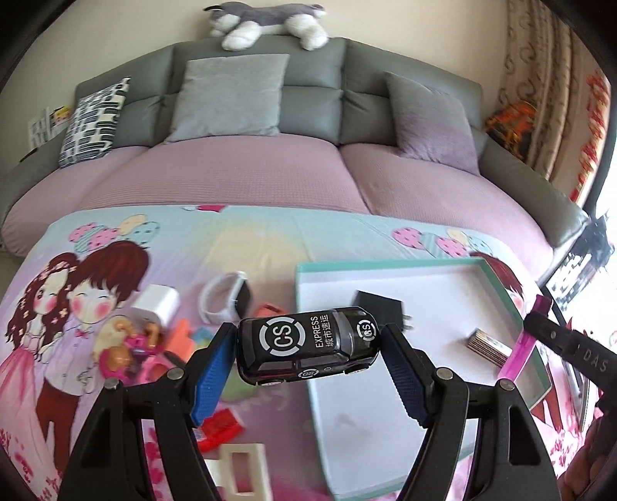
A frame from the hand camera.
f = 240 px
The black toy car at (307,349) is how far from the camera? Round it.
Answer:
The camera is separated from the black toy car at (307,349) by 4 inches.
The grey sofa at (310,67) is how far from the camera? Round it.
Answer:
The camera is separated from the grey sofa at (310,67) by 28 inches.
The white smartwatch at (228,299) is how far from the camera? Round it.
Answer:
The camera is separated from the white smartwatch at (228,299) by 9 inches.
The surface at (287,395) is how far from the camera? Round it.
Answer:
The camera is separated from the surface at (287,395) by 7 inches.
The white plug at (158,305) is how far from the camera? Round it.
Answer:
The camera is separated from the white plug at (158,305) by 8 inches.
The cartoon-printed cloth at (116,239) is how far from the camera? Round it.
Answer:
The camera is separated from the cartoon-printed cloth at (116,239) by 11 inches.
